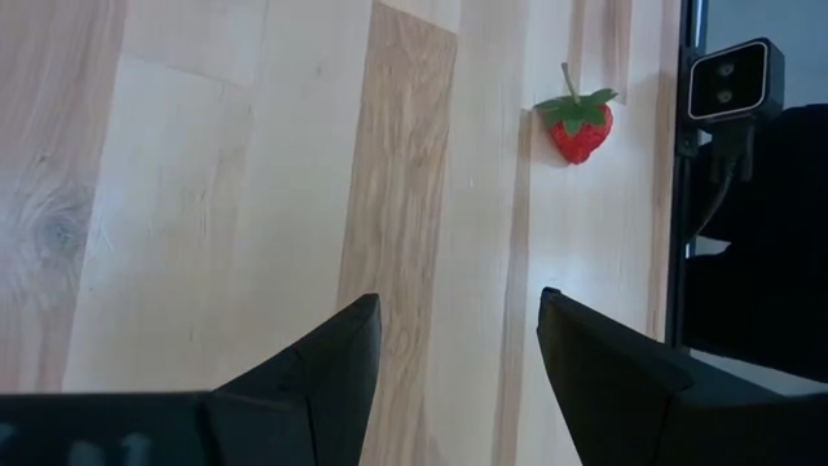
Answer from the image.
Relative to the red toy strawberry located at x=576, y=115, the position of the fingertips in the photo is lower.
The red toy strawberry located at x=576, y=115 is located 6 inches from the end effector's fingertips.
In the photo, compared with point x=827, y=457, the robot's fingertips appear higher.
